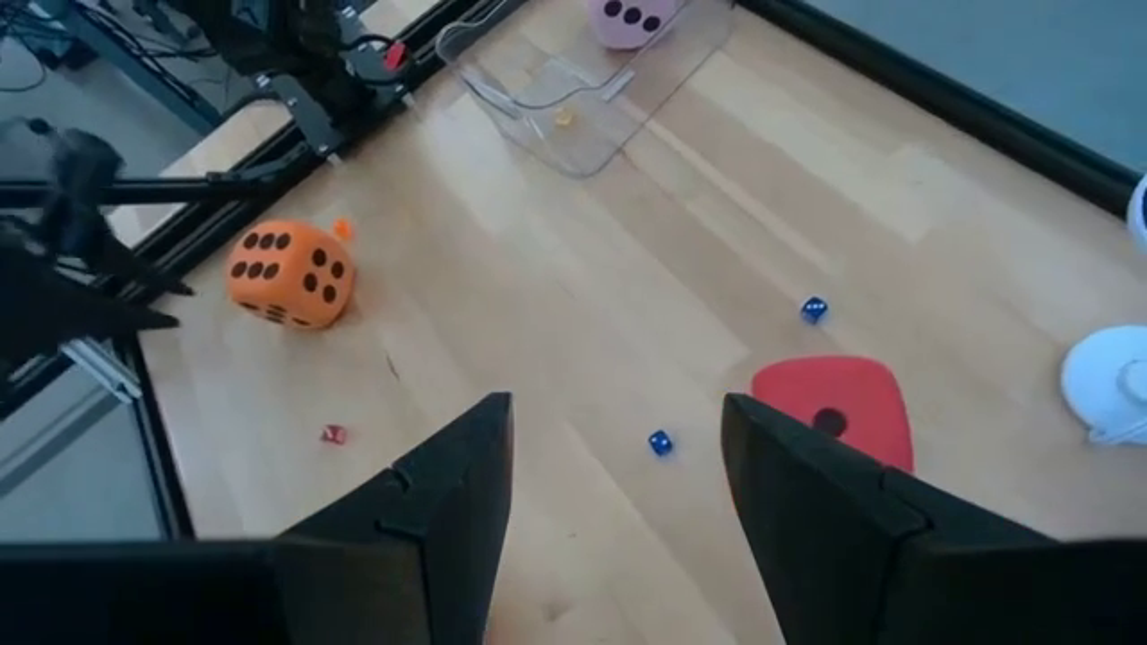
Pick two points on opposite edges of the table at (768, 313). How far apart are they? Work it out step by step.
Physical size ~ 78.2 cm
Edge pixels: (182, 481), (1112, 216)
Apparent size = sqrt((1112 - 182)**2 + (481 - 216)**2) = 967 px
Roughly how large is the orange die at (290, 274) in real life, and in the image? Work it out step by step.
Physical size ~ 9.5 cm
Edge pixels: (289, 324), (292, 219)
Apparent size = sqrt((292 - 289)**2 + (324 - 219)**2) = 105 px
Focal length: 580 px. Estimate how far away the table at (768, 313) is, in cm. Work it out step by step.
Depth = focal length * physical size / apparent size = 580 * 78.2 / 967 = 46.9 cm
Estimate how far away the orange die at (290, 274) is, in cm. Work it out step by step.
Depth = focal length * physical size / apparent size = 580 * 9.5 / 105 = 52.5 cm
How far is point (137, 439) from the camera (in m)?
0.576
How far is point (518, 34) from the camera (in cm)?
64.8
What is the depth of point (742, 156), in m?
0.501
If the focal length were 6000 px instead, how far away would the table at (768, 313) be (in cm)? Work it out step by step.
Depth = focal length * physical size / apparent size = 6000 * 78.2 / 967 = 485.2 cm
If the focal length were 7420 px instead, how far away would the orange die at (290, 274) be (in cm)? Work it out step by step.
Depth = focal length * physical size / apparent size = 7420 * 9.5 / 105 = 671.3 cm
